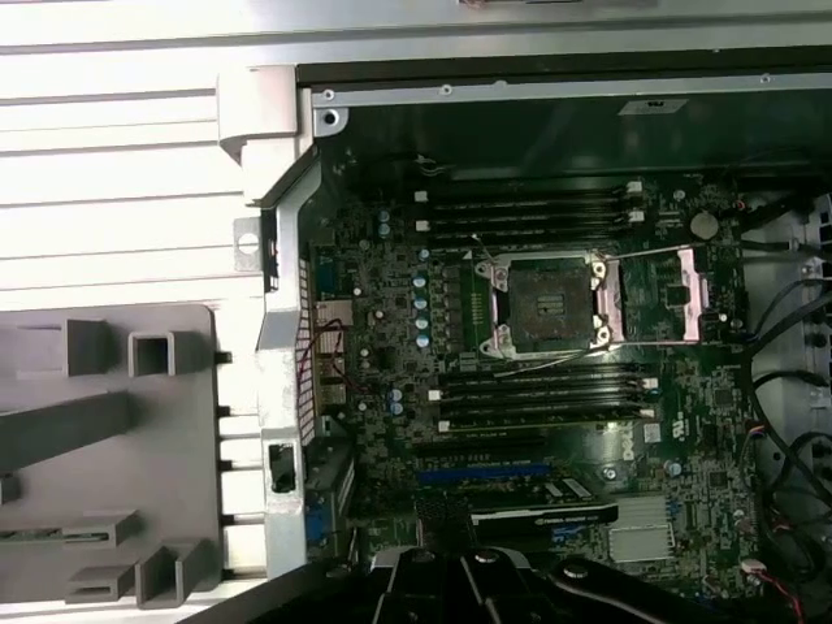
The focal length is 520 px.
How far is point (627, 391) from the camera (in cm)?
36.0
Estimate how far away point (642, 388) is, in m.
0.353
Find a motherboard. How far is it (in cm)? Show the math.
Location: (524, 350)
Edges: (531, 185), (531, 558)
Apparent size = 558 - 185 = 373 px
Actual size ≈ 26.2 cm
Depth = focal length × actual size / apparent size = 520 × 26.2 / 373 = 36.5 cm
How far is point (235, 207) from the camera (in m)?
0.383
